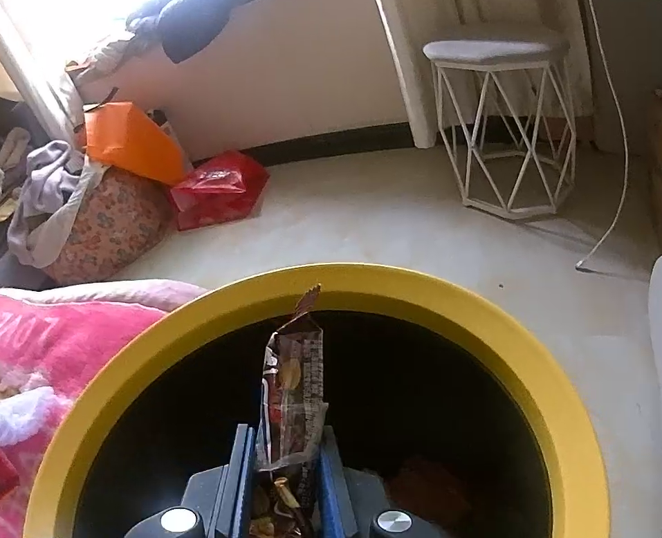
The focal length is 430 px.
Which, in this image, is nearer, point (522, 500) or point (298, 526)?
point (298, 526)

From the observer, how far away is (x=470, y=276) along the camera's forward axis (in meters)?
0.927

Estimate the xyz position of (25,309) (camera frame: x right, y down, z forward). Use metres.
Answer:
(-0.357, 0.035, 0.404)

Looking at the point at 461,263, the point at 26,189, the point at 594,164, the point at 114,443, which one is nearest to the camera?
the point at 114,443

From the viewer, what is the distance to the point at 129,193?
4.586 ft

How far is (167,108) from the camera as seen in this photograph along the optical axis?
1.538 metres

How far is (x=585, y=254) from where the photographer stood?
2.810 ft

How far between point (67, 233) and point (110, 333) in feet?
3.998

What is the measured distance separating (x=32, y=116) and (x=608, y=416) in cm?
220.2

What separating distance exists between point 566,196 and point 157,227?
4.552ft

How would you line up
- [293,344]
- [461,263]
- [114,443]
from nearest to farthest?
1. [293,344]
2. [114,443]
3. [461,263]

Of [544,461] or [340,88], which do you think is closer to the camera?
[544,461]

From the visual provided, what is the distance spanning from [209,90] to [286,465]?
1591 millimetres

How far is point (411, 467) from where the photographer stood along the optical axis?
290mm

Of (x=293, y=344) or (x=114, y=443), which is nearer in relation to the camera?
(x=293, y=344)

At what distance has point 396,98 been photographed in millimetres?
1311

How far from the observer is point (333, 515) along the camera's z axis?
74mm

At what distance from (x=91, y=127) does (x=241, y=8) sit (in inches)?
25.73

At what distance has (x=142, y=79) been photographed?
57.22 inches

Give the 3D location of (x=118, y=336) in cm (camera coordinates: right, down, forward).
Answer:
(-17.0, 5.1, 30.8)

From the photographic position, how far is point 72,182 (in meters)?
1.301

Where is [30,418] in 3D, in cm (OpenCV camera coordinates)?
(-22.2, 10.4, 24.1)

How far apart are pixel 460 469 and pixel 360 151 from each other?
136.9cm
